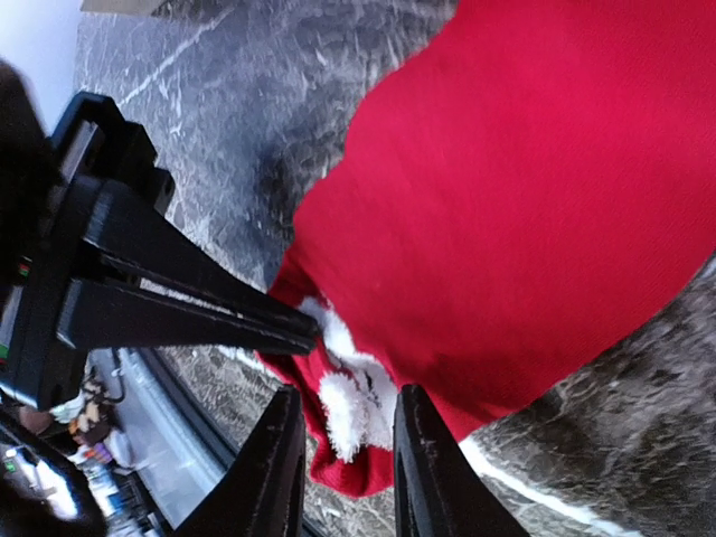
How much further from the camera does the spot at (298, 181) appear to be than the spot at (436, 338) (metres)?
About 0.039 meters
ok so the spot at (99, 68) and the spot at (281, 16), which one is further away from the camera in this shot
The spot at (99, 68)
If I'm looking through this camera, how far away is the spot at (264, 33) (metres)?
About 0.129 meters
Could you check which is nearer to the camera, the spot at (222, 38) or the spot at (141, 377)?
The spot at (222, 38)
